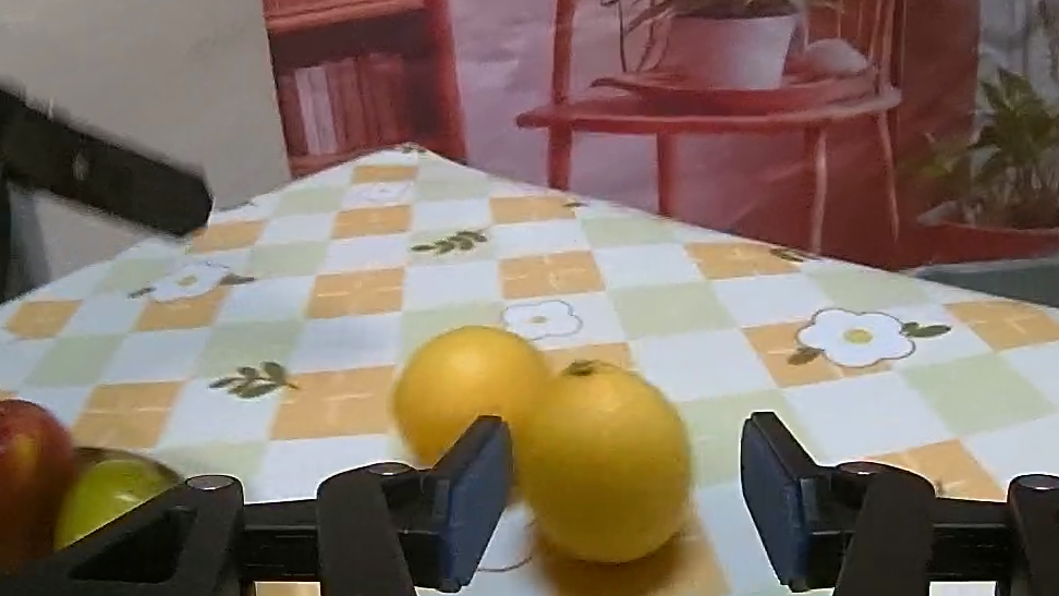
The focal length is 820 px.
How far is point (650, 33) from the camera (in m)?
0.870
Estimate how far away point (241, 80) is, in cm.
109.4
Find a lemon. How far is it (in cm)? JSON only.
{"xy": [599, 455], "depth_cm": 22.7}
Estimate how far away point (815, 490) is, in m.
0.101
